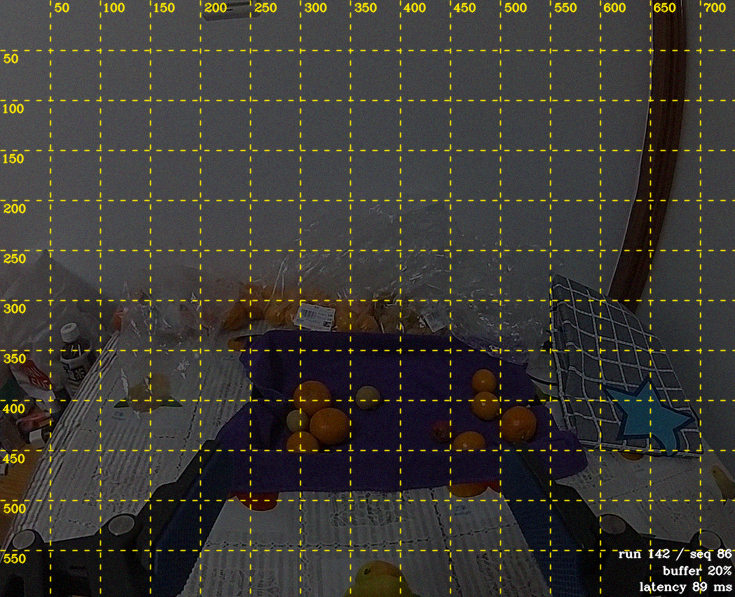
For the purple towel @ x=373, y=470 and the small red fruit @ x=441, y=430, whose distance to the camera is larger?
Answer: small red fruit
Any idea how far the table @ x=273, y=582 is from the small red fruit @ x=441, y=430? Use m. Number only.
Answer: 0.227
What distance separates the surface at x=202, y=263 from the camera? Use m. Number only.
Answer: 0.621
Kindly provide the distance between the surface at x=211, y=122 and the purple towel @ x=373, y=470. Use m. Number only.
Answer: 0.542
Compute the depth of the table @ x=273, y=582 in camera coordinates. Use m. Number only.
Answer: 0.230
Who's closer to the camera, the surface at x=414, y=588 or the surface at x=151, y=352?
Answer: surface at x=414, y=588
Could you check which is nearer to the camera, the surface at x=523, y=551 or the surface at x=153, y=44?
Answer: surface at x=523, y=551
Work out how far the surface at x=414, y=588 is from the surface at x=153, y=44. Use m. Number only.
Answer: 0.775
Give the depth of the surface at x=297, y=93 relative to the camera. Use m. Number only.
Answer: 0.524
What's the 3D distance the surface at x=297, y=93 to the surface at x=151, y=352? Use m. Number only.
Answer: 0.426
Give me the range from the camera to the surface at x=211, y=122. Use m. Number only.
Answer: 0.523
